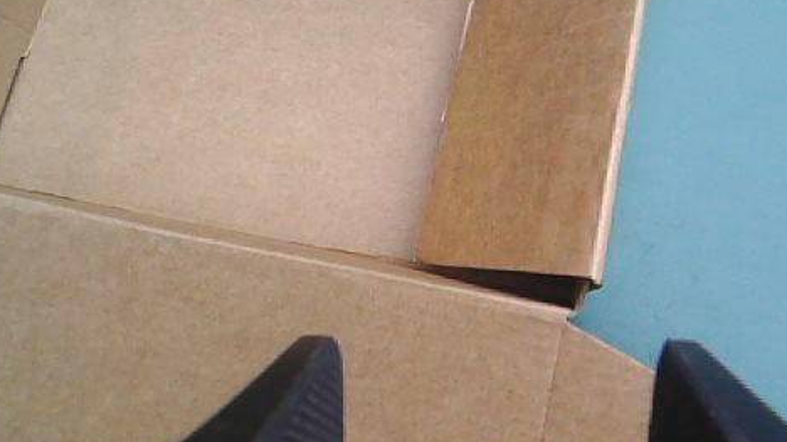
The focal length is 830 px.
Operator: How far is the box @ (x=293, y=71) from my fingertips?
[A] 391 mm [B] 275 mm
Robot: B
